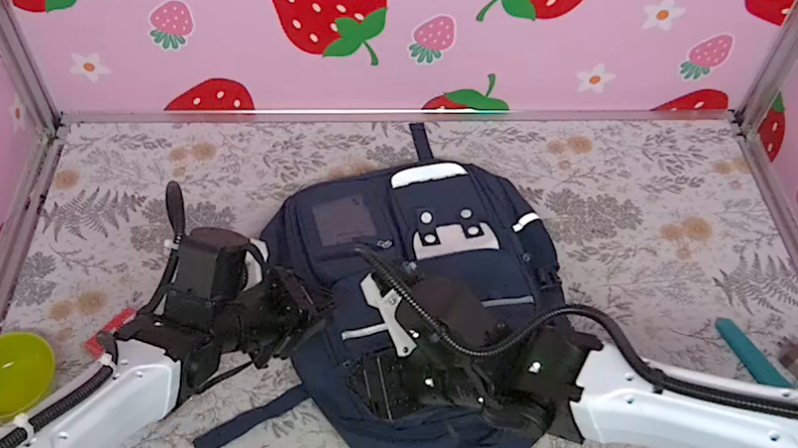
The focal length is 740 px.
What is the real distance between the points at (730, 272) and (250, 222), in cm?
70.0
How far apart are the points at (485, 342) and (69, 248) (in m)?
0.70
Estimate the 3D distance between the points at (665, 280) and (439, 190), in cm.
34.1
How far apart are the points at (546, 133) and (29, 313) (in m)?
0.84
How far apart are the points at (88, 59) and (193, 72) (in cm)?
16.9
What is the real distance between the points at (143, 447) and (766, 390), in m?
0.69
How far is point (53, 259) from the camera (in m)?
1.06
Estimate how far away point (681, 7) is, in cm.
112.8
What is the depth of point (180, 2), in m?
1.11
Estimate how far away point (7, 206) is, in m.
1.18
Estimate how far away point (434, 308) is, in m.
0.61
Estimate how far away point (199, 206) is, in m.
1.12
